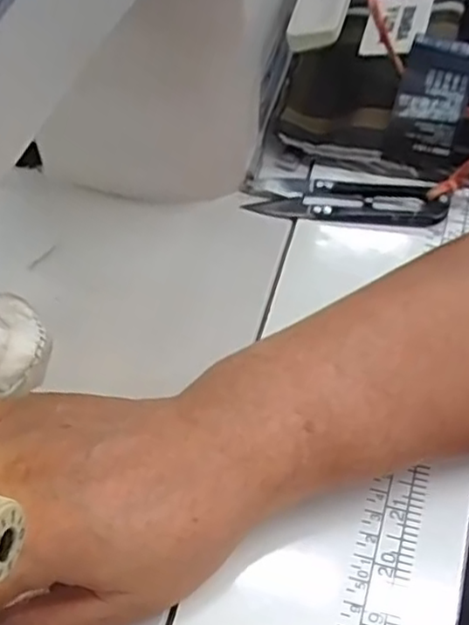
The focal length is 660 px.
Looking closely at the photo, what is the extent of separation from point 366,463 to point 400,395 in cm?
2.8

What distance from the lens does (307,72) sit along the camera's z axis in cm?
41.2

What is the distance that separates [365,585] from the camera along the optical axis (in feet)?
0.786

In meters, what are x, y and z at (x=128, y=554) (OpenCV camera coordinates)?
(-0.035, 0.081, 0.207)

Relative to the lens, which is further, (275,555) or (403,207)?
(403,207)

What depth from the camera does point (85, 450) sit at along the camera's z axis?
0.227 m

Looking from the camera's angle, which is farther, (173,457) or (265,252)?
(265,252)

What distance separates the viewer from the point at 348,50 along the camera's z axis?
1.410ft

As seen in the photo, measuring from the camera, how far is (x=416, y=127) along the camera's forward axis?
1.223 ft

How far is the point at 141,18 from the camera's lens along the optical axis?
12.15 inches

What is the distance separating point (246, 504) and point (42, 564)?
72 mm

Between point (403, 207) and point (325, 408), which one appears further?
point (403, 207)

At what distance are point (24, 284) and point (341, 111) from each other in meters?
0.197

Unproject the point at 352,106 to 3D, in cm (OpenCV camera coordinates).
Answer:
(6.5, -10.7, 39.6)

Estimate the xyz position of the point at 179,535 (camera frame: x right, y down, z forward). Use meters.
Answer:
(-0.019, 0.077, 0.215)

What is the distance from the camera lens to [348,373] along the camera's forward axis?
0.785 feet

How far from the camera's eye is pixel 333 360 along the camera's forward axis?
0.241 metres

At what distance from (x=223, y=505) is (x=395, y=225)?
19.3 centimetres

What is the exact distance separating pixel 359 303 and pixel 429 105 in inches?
6.14

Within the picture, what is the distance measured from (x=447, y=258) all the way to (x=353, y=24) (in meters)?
0.213

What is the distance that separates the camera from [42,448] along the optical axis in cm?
22.7
